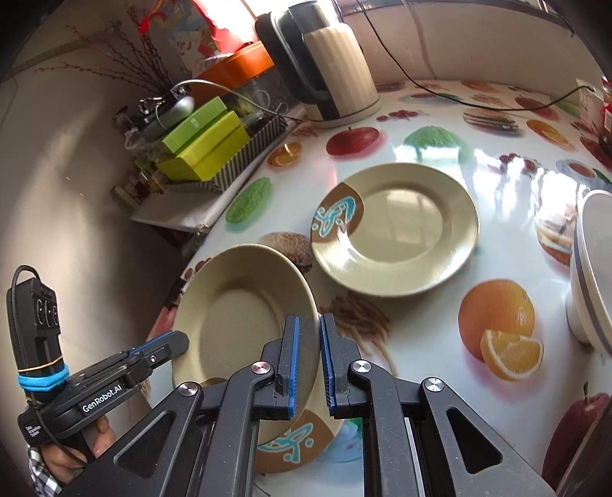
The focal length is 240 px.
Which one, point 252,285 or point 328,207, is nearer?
point 252,285

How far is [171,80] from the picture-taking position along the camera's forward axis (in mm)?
520

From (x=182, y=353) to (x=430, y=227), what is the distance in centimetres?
23.4

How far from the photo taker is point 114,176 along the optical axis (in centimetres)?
68.3

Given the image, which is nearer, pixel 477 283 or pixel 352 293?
pixel 477 283

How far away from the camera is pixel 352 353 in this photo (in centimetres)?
8.9

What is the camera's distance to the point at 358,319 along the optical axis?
17.1cm

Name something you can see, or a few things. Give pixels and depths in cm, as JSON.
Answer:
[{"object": "fruit-printed table", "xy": [421, 333], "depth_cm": 14.3}, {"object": "side shelf carried green boxes", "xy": [203, 145], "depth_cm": 37.9}]

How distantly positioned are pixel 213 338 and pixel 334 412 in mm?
130

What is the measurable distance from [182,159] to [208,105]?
12.9cm

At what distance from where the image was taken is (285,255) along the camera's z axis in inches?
9.48

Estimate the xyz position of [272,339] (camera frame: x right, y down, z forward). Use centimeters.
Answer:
(-2.1, 5.1, 14.1)

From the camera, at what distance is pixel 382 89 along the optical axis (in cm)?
40.1

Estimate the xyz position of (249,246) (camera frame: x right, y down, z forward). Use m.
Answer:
(-0.040, -0.009, 0.161)

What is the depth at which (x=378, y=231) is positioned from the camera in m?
0.197

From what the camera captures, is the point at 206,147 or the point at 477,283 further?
the point at 206,147

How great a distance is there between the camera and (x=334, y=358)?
0.084 m

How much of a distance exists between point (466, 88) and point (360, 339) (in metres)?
0.503
